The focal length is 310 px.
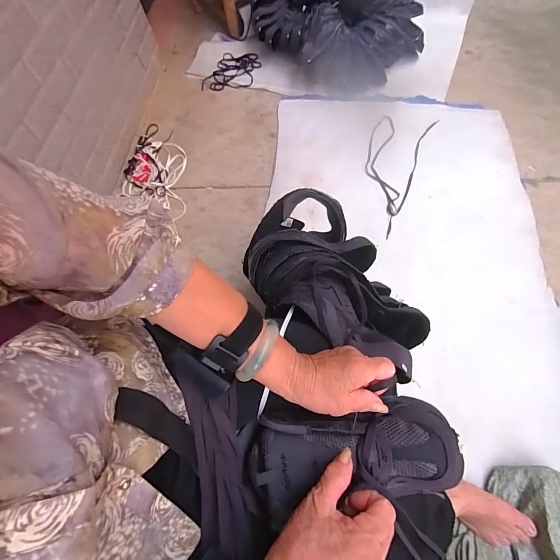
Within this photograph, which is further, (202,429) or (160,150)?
(160,150)

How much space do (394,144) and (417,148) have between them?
0.251ft

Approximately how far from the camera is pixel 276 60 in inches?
48.42

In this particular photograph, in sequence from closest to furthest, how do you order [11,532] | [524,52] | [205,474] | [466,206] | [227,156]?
[11,532]
[205,474]
[466,206]
[227,156]
[524,52]

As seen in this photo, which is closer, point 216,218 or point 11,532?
point 11,532

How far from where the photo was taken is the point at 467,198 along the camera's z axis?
0.940 metres

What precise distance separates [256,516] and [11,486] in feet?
0.914

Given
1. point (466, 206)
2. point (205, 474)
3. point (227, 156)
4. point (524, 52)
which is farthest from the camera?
point (524, 52)

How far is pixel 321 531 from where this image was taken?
0.254 metres

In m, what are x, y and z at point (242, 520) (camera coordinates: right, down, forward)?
(-0.038, 0.243, 0.317)

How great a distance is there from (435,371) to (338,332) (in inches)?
18.57

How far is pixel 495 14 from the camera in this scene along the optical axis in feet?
4.577

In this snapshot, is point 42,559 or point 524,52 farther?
point 524,52

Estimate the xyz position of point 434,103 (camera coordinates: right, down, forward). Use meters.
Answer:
(0.556, -0.638, 1.130)

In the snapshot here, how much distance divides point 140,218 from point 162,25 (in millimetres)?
1727

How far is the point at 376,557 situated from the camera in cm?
24.8

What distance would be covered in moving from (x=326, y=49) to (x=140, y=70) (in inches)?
26.87

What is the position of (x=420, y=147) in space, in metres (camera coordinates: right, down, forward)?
(0.463, -0.440, 1.038)

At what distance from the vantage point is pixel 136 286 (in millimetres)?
239

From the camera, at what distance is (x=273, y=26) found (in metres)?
1.176

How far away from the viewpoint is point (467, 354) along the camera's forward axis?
29.53 inches

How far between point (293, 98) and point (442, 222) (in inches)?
28.38

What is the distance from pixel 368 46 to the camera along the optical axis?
3.653ft
